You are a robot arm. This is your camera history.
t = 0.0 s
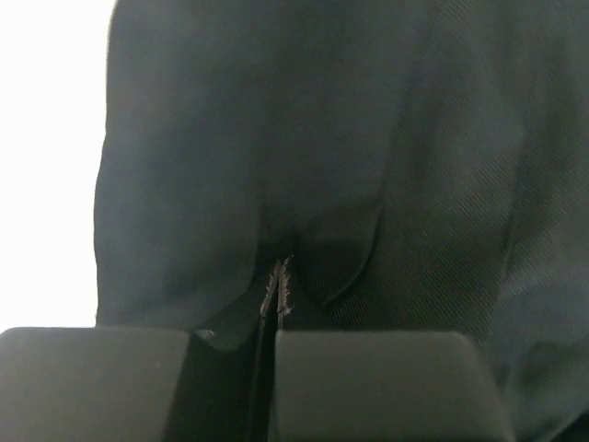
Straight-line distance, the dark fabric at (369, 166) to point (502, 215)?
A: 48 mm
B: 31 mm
A
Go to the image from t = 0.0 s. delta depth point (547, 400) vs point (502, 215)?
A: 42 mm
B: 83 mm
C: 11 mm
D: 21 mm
D
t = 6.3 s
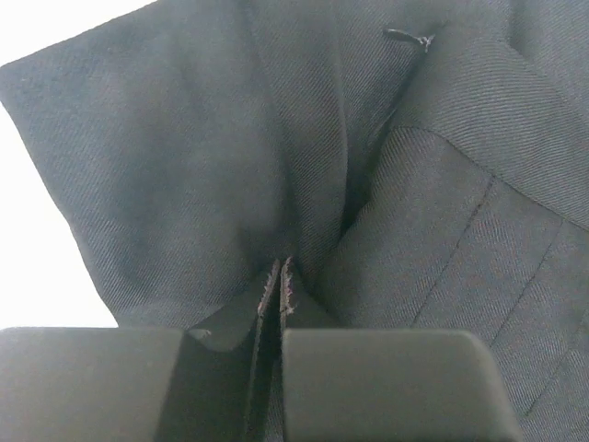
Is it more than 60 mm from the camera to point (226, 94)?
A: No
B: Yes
B
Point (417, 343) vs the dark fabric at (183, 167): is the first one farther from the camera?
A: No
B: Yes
A
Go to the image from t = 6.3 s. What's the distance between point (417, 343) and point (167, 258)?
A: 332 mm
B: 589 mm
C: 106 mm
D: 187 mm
C
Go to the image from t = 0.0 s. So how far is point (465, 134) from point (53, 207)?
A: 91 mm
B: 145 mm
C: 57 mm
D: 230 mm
B
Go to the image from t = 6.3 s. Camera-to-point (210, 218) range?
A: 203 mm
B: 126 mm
B
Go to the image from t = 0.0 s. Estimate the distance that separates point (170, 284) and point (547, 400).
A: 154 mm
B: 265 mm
A
